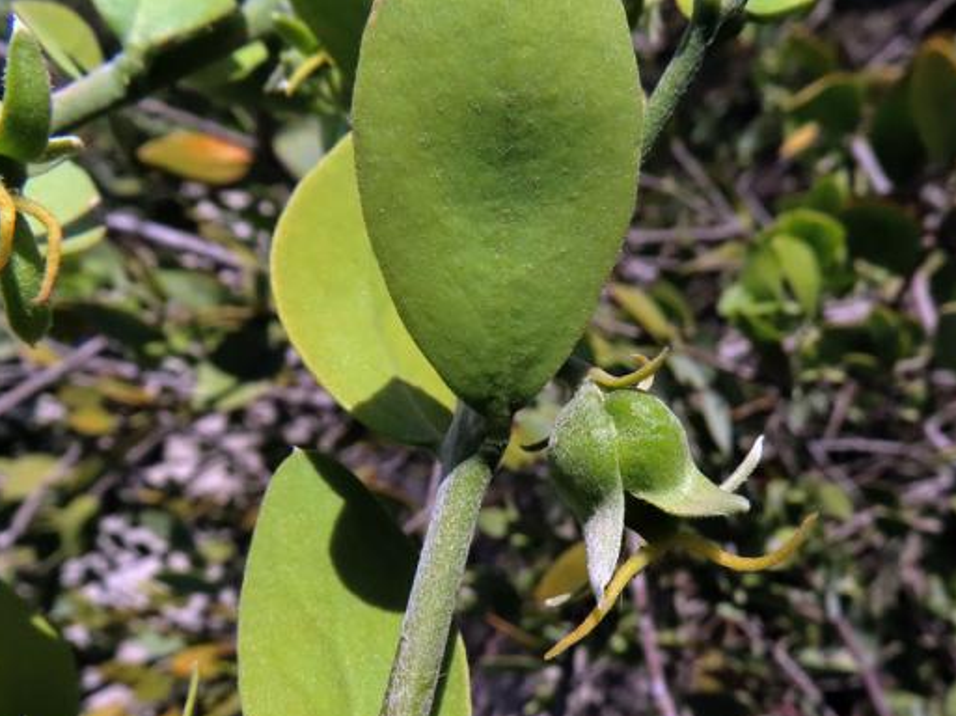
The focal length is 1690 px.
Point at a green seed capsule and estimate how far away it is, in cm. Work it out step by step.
Location: (591, 480)
Endpoints: (578, 390), (602, 595)
Size in pixels = √((602 - 578)² + (595 - 390)²) = 206 px
Real size ≈ 1.5 cm
Depth = focal length × real size / size in pixels = 1690 × 1.5 / 206 = 12.3 cm
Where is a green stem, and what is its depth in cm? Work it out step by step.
Location: (163, 64)
Endpoints: (53, 116), (280, 6)
Size in pixels = √((280 - 53)² + (116 - 6)²) = 252 px
Real size ≈ 2.5 cm
Depth = focal length × real size / size in pixels = 1690 × 2.5 / 252 = 16.8 cm
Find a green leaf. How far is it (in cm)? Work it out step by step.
Location: (351, 308)
Endpoints: (299, 185), (407, 442)
Size in pixels = √((407 - 299)² + (442 - 185)²) = 279 px
Real size ≈ 2.4 cm
Depth = focal length × real size / size in pixels = 1690 × 2.4 / 279 = 14.5 cm
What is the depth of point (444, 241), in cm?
12.0
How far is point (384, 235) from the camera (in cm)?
11.9
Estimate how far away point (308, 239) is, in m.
0.146
